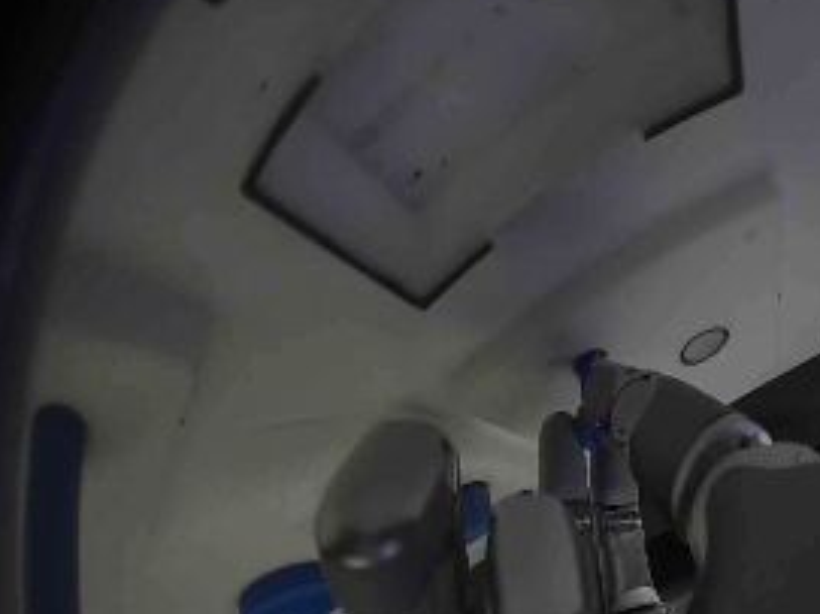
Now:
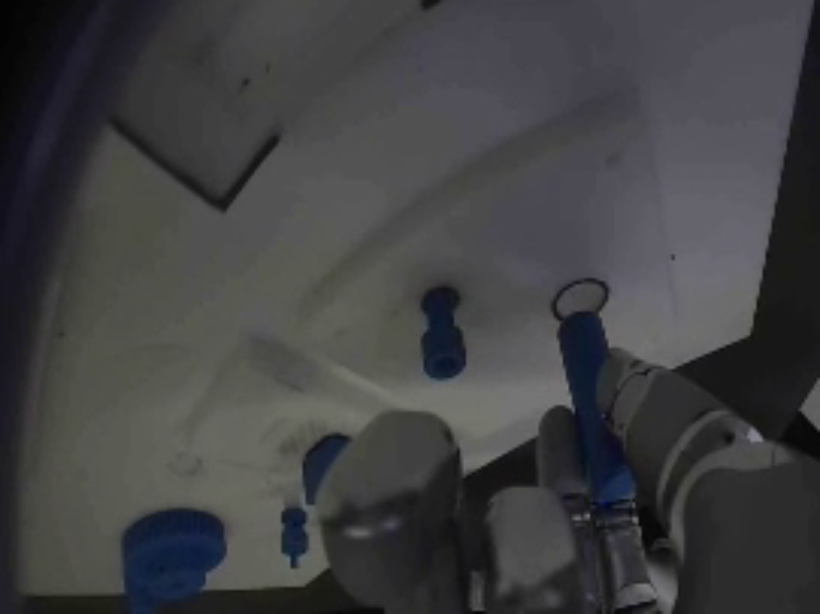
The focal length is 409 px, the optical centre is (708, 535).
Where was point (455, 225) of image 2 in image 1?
[610, 298]
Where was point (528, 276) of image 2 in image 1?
[663, 332]
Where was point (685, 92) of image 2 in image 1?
[809, 170]
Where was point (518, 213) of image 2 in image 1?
[665, 283]
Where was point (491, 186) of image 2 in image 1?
[646, 264]
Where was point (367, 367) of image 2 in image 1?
[508, 422]
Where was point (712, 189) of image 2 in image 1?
[819, 240]
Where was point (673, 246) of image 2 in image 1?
[781, 290]
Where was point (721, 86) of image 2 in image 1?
out of view
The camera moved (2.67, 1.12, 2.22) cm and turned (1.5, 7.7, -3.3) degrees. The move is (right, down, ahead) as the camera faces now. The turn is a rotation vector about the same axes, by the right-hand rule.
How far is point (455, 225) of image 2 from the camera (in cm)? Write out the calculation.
Match in image 1: (610, 298)
Lens distortion: too large to triangulate
Depth by eye ~ 8.3 cm
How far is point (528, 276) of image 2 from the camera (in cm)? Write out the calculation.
Match in image 1: (663, 332)
Lens distortion: too large to triangulate
Depth by eye ~ 11.4 cm
